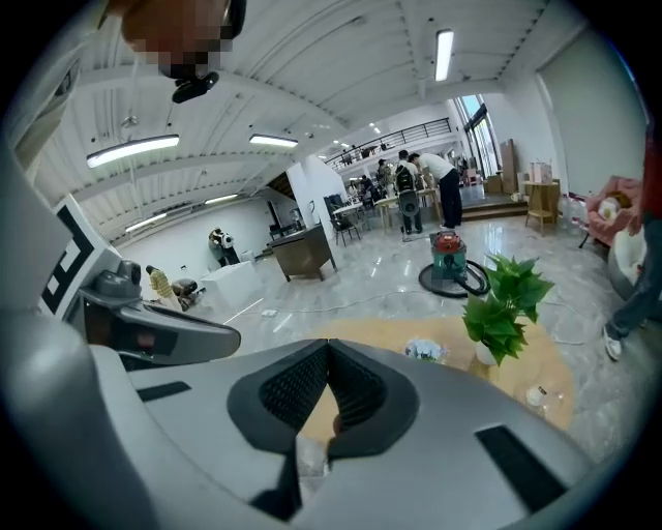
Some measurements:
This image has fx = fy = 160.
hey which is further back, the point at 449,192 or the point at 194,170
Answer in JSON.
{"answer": "point at 194,170"}

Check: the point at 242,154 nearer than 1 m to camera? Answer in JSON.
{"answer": false}

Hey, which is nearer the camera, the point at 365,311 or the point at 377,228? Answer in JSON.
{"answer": "point at 365,311"}

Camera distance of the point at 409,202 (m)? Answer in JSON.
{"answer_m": 2.46}

